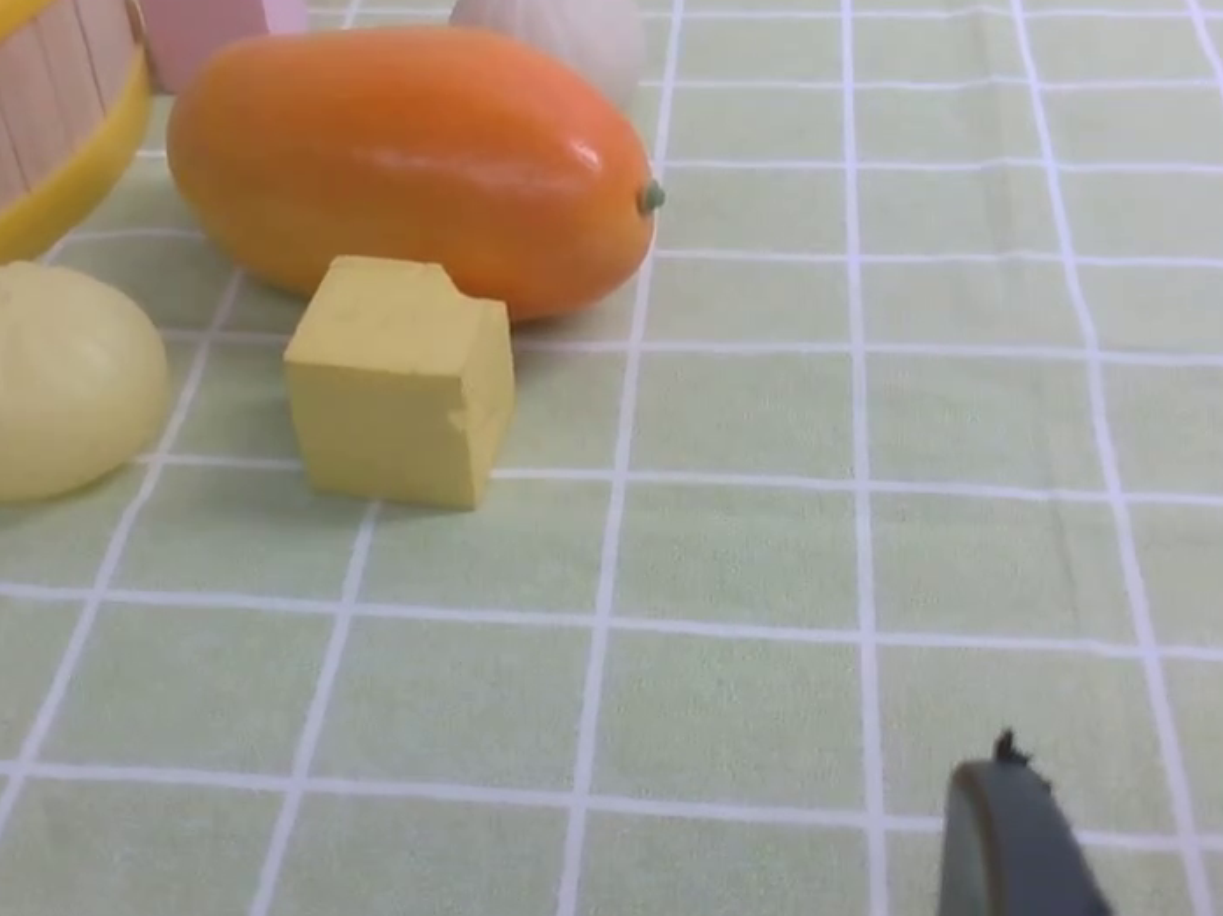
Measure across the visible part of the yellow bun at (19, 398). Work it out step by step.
Real size ≈ 4.7 cm
Edges: (2, 266), (33, 499)
Size in pixels = √((33 − 2)² + (499 − 266)²) = 235 px
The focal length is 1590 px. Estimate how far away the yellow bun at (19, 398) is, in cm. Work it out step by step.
Depth = focal length × real size ÷ size in pixels = 1590 × 4.7 ÷ 235 = 31.8 cm
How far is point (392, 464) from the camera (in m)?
0.308
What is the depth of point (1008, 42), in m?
0.410
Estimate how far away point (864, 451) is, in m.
0.312
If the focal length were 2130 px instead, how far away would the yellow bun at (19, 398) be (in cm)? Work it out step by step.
Depth = focal length × real size ÷ size in pixels = 2130 × 4.7 ÷ 235 = 42.6 cm
